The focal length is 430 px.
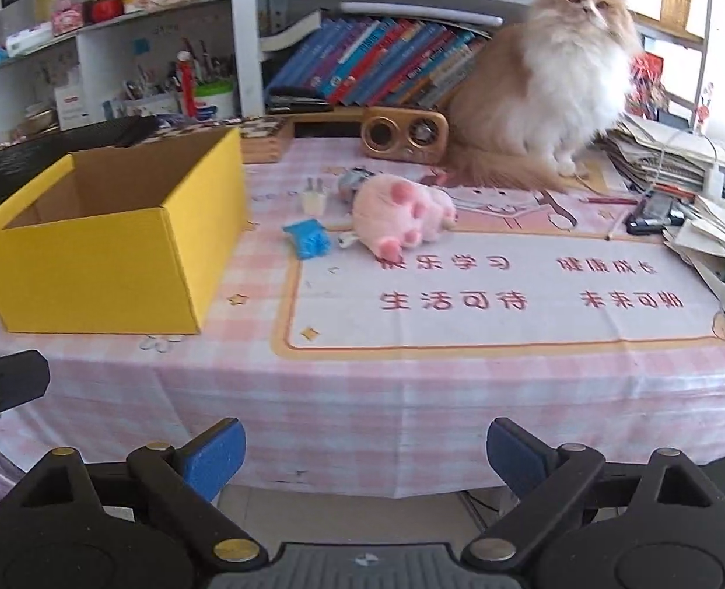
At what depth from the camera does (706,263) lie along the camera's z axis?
430mm

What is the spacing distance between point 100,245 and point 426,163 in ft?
1.682

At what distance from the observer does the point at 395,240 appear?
433 millimetres

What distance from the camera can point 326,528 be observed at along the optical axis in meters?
0.922

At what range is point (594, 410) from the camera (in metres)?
0.333

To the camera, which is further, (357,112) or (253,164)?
(357,112)

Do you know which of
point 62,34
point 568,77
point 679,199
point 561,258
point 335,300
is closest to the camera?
point 335,300

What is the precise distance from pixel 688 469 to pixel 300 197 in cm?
55.2

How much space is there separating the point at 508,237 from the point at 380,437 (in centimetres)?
28.0

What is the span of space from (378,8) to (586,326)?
0.691 meters

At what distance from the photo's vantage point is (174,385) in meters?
0.336

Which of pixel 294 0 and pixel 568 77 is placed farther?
pixel 294 0

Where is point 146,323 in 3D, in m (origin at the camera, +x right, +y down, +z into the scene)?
(-0.186, 0.023, 0.343)

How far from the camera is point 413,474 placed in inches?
15.59

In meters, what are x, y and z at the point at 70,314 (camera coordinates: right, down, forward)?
(-0.267, 0.014, 0.333)

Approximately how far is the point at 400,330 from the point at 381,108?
429mm

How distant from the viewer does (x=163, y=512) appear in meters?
0.064

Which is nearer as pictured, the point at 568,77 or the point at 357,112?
the point at 568,77

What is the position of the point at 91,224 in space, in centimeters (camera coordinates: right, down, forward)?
(-20.5, -5.6, 28.2)

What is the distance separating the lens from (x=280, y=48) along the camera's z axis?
737mm

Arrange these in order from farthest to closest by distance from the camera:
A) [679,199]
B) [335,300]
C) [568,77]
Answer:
[679,199], [568,77], [335,300]

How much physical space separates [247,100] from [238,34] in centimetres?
13.6

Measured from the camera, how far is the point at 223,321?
1.208 feet
